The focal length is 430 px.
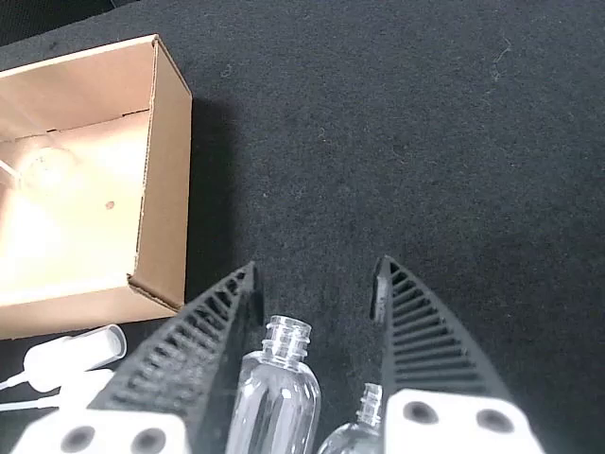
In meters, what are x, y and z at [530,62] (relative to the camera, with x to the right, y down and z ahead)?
(0.136, -0.094, 0.250)

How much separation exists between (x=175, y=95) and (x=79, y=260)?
11.5cm

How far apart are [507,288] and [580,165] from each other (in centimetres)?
7.8

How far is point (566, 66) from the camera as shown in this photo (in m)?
0.244

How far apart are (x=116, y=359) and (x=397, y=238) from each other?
0.158 metres

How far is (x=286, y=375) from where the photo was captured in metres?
0.169

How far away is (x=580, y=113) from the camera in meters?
0.230

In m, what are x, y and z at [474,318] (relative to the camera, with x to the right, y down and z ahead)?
(0.081, 0.043, 0.196)

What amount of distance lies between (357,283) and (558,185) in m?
0.111

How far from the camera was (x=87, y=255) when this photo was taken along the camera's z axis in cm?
25.6

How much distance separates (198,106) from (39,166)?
0.116 metres

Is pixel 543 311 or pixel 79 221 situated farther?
pixel 79 221

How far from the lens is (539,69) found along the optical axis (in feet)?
0.811

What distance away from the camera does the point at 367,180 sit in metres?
0.238

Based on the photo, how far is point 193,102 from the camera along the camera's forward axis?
0.296m

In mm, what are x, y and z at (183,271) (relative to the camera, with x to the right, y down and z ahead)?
(-62, 27, 235)

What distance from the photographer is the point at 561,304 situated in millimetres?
190

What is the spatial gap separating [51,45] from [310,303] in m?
0.318

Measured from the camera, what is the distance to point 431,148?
0.785ft

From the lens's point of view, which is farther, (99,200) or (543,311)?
(99,200)

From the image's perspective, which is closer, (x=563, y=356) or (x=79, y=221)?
(x=563, y=356)
